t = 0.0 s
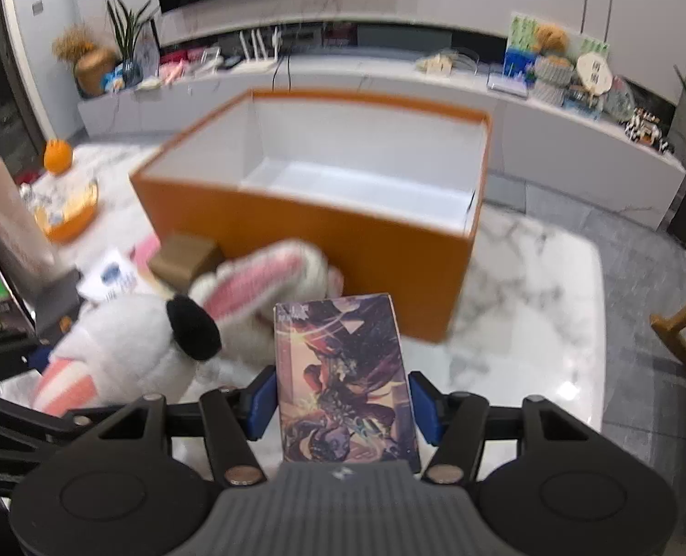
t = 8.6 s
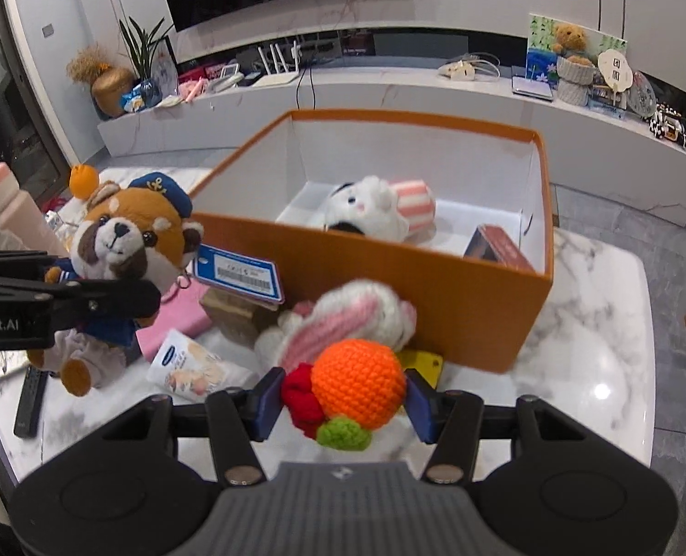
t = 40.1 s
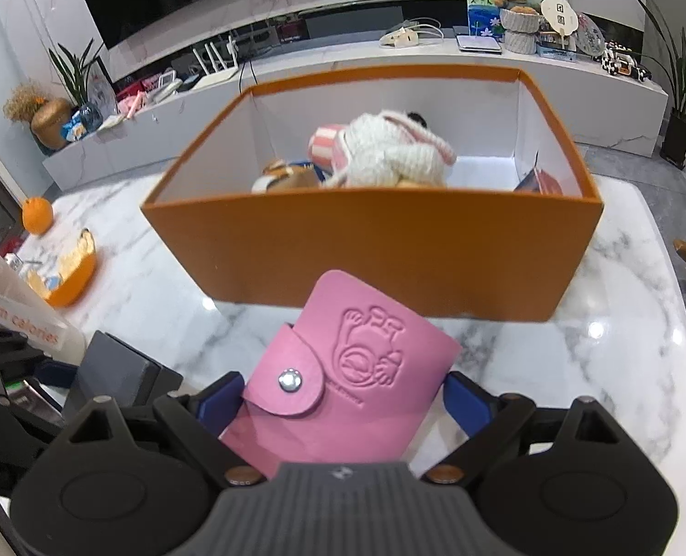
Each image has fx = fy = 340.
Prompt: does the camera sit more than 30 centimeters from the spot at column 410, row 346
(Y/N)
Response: N

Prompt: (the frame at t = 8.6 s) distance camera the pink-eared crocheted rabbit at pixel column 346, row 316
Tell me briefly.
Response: Its depth is about 18.8 centimeters.

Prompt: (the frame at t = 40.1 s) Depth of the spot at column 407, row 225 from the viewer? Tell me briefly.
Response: 17.7 centimeters, roughly.

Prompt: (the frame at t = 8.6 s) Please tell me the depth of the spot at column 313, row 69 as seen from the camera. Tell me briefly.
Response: It's about 129.3 centimeters away.

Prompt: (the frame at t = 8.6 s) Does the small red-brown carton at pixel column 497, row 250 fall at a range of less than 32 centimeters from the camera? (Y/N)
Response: Y

